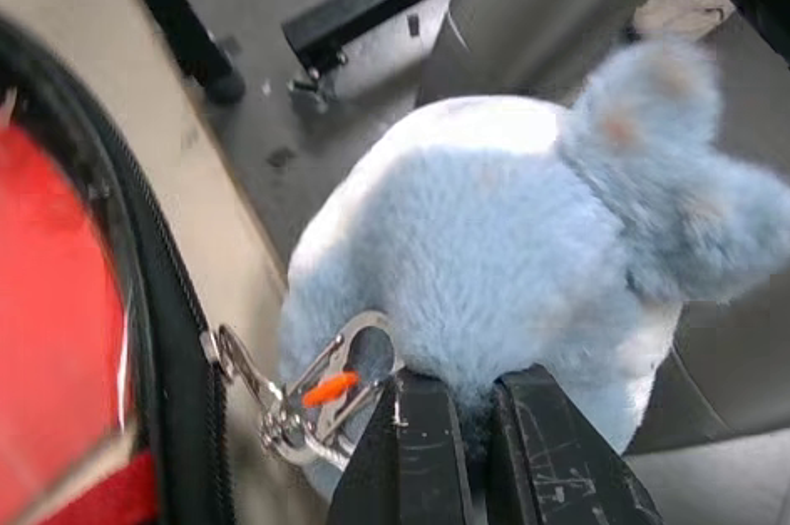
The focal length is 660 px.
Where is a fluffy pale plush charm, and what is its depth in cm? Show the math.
Location: (523, 233)
Endpoints: (431, 375), (707, 56)
Apparent span = √((707 - 431)² + (375 - 56)²) = 422 px
Actual span ≈ 5.6 cm
Distance = focal length · actual span / apparent span = 660 · 5.6 / 422 = 8.8 cm
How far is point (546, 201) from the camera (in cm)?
9.1
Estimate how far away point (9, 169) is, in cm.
16.0
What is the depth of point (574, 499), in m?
0.066
